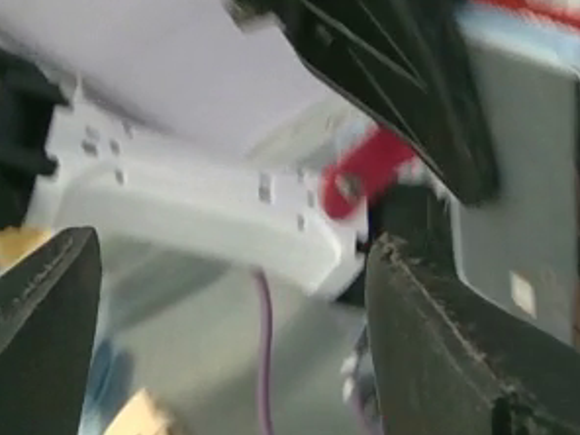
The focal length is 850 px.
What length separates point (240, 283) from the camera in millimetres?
827

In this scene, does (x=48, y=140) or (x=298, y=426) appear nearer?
(x=48, y=140)

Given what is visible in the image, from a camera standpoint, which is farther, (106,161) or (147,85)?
(147,85)

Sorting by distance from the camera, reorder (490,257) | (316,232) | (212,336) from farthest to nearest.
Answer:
(212,336)
(316,232)
(490,257)

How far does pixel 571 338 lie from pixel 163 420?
0.589 meters

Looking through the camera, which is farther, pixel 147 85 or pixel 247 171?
pixel 147 85

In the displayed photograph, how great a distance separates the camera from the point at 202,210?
1.588 feet

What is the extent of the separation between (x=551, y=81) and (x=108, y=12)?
624 millimetres

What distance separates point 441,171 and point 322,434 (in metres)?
0.460

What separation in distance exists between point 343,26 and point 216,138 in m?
0.661

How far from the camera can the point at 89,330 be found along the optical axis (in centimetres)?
13.4

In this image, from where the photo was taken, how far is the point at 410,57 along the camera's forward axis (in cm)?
23.3

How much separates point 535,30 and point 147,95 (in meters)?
0.674

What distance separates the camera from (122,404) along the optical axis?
859 mm

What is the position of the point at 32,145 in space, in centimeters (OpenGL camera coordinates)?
(-14.1, 3.9, -45.3)

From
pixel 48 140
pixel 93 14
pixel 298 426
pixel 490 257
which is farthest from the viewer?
pixel 93 14

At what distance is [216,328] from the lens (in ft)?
2.690

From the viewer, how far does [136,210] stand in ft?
1.560

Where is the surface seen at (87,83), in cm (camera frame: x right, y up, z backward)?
(-20.3, 13.4, -83.0)

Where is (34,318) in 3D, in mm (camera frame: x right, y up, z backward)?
(-30, -12, -99)

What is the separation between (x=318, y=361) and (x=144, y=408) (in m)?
0.188

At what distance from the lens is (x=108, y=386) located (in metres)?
0.885

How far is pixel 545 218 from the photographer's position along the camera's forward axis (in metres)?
0.226
